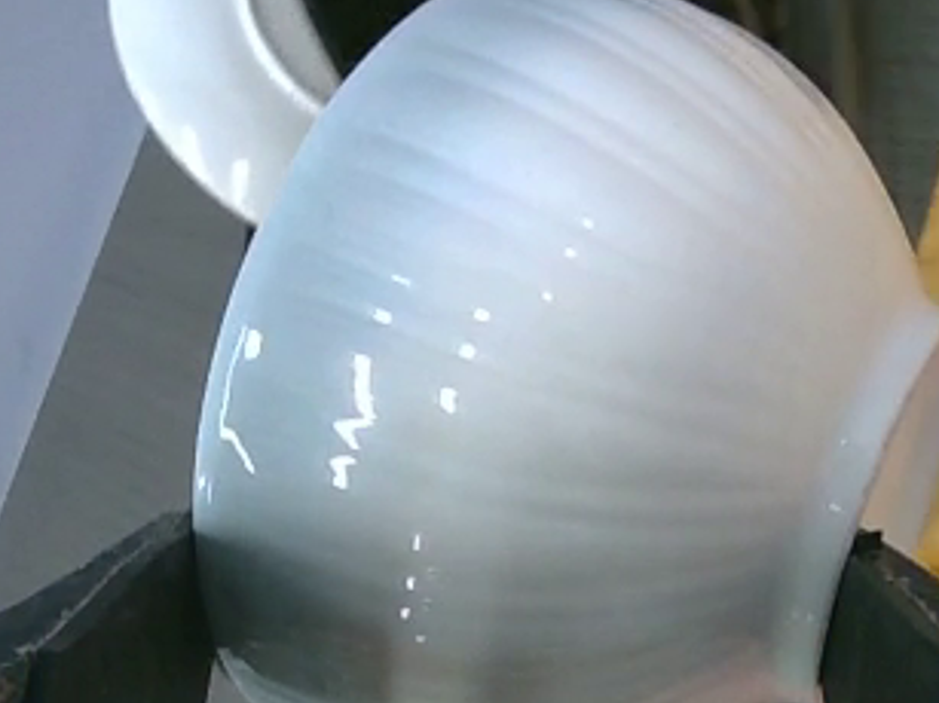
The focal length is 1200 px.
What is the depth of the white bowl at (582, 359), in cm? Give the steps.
Physical size ≈ 7.3 cm
Edge pixels: (251, 247), (847, 545)
Size in pixels = √((847 − 251)² + (545 − 247)²) = 666 px
Distance from the camera = focal length × physical size / size in pixels = 1200 × 7.3 / 666 = 13.2 cm
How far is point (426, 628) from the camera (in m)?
0.12
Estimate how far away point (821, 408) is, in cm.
13.1
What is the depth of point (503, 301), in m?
0.12
